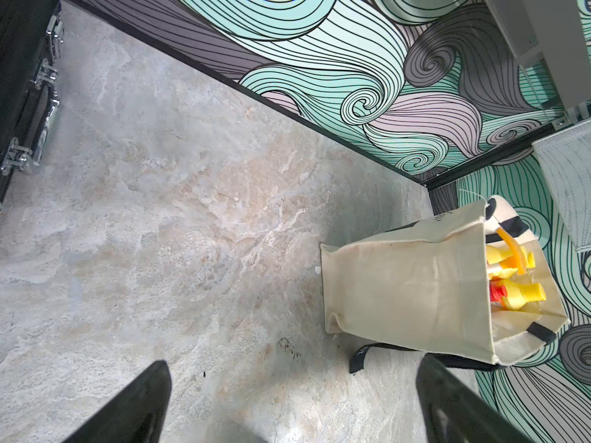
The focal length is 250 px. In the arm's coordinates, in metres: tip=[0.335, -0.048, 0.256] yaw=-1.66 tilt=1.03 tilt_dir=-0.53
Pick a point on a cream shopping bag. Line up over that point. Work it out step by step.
Cream shopping bag: pixel (403, 299)
Where the gripper would land: (166, 352)
Gap right in the image: about 0.253 m
Gap up in the image: about 0.057 m
Image right, in the arm's axes = (cos(yaw), sin(yaw)) = (cos(-1.66), sin(-1.66)) = (-0.089, -0.996)
Image up, in the arm's axes = (-sin(yaw), cos(yaw)) = (0.996, -0.089)
Move = gap right * image right + gap up * image up = 0.253 * (-0.089, -0.996) + 0.057 * (0.996, -0.089) = (0.034, -0.257) m
Target = tip + move = (0.335, -0.048) + (0.034, -0.257) = (0.369, -0.305) m
Distance to move = sqrt(0.034^2 + (-0.257)^2) = 0.259 m
Lined up before the move (within 0.02 m)? 0.259 >= 0.02, so no
